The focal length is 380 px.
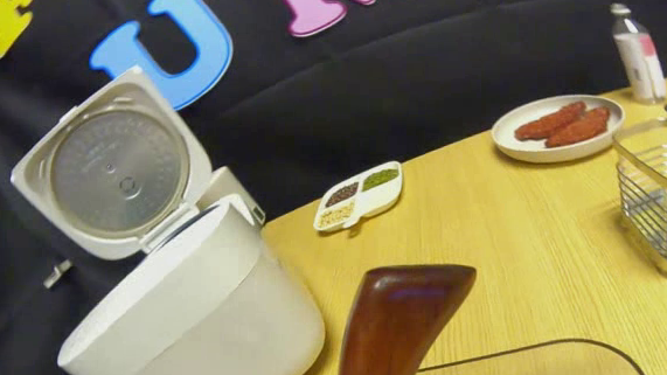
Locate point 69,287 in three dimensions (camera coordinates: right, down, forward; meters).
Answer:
(-0.768, 0.265, 0.841)

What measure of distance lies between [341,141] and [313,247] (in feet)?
0.981

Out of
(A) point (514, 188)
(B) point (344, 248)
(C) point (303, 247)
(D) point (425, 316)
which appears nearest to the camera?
(D) point (425, 316)

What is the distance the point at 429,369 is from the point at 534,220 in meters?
0.211

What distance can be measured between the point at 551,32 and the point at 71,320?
1.475 metres

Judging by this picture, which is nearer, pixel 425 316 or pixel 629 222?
pixel 425 316

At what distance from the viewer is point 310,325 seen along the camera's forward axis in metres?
0.311

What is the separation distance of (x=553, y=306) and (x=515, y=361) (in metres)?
0.061

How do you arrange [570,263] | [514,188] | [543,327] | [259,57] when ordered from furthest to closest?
[259,57] > [514,188] > [570,263] > [543,327]

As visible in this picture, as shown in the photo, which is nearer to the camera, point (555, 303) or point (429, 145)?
point (555, 303)

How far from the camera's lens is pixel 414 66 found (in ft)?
2.252

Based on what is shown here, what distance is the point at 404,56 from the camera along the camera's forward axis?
0.681m

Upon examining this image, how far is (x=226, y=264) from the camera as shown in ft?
0.872

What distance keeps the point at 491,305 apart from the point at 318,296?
22.4 centimetres

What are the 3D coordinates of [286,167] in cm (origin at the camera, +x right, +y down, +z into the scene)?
(-10.1, -5.1, 81.2)

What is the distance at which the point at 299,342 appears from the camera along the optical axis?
0.297 meters

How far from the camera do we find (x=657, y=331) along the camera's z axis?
16.6cm

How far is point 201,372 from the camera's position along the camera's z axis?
0.258 meters

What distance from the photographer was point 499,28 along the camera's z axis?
623mm

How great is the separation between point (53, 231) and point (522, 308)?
2.252ft

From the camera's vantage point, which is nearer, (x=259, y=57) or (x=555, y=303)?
(x=555, y=303)

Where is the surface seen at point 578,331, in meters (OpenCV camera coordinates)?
(0.177, 0.109, 0.209)

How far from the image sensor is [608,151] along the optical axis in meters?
0.385
